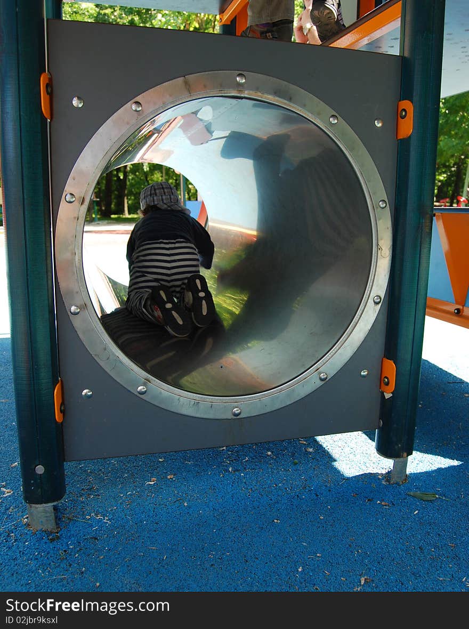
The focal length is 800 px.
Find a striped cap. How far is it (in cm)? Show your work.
Position in the image: (161, 196)
Endpoints: (140, 192), (188, 210)
Size in the image = sqrt((188 - 140)^2 + (210 - 192)^2) = 51 px
Physical size ≈ 16.6 cm
Distance from the camera = focal length * physical size / size in the image = 800 * 16.6 / 51 = 260.4 cm
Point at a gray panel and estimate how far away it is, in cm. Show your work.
Position in the image: (108, 97)
Endpoints: (203, 446), (206, 34)
Size in the image = sqrt((206 - 203)^2 + (446 - 34)^2) = 412 px
Physical size ≈ 84.3 cm
Distance from the camera = focal length * physical size / size in the image = 800 * 84.3 / 412 = 163.7 cm
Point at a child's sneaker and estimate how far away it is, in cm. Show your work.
Position in the image: (199, 300)
Endpoints: (193, 275), (205, 325)
Size in the image = sqrt((205 - 193)^2 + (325 - 275)^2) = 51 px
Physical size ≈ 15.1 cm
Distance from the camera = focal length * physical size / size in the image = 800 * 15.1 / 51 = 236.9 cm
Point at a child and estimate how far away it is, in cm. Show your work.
Position in the image: (168, 264)
Endpoints: (158, 182), (178, 336)
Size in the image = sqrt((178 - 158)^2 + (336 - 182)^2) = 155 px
Physical size ≈ 47.6 cm
Distance from the camera = focal length * physical size / size in the image = 800 * 47.6 / 155 = 245.7 cm
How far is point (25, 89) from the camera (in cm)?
149.0
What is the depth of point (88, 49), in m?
1.522
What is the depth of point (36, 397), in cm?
156.6
